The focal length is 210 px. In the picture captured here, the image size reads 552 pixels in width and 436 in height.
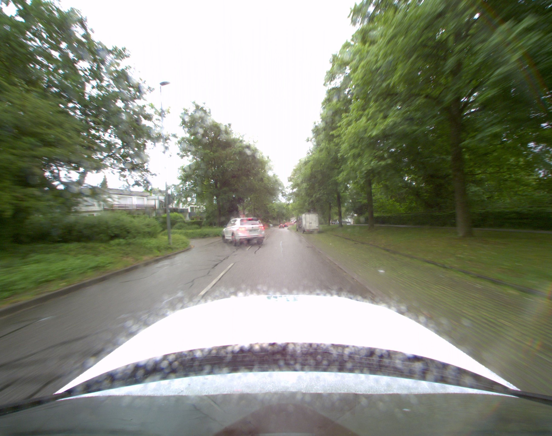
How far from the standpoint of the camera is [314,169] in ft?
42.2

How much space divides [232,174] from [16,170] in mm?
19656

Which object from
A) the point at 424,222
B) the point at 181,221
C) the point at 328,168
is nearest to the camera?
the point at 328,168

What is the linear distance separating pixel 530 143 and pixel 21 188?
18807mm

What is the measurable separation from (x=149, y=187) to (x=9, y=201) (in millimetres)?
10754

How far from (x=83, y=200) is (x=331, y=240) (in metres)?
12.2

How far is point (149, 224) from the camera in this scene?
11892 mm

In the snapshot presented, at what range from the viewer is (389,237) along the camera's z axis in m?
10.8

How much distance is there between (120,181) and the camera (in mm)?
15296

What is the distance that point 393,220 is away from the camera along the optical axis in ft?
64.3

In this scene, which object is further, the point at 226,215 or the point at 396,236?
the point at 226,215

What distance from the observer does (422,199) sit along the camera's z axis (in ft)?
59.7

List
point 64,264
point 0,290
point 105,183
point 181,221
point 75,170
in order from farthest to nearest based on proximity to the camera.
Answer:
point 181,221, point 105,183, point 75,170, point 64,264, point 0,290

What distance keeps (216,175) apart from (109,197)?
20.5 metres

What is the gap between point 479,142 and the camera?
517 centimetres

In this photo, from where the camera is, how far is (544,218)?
964 cm

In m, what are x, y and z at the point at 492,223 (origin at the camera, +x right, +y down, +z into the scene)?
(12.28, 0.37, 11.94)

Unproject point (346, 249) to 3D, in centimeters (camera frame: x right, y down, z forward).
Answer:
(301, 145, 931)

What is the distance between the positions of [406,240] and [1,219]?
1465 cm

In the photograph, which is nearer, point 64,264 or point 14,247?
point 64,264

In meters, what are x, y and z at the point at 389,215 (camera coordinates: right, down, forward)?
(10.65, -0.11, 20.00)

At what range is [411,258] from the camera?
6.86 m

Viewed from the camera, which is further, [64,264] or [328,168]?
[328,168]
